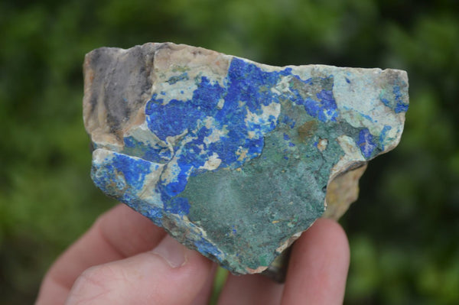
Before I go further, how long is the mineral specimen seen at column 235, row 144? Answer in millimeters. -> The actual length of the mineral specimen seen at column 235, row 144 is close to 76 mm.
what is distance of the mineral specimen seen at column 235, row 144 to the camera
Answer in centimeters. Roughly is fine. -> From the viewpoint of this photo, the mineral specimen seen at column 235, row 144 is 18 cm away.
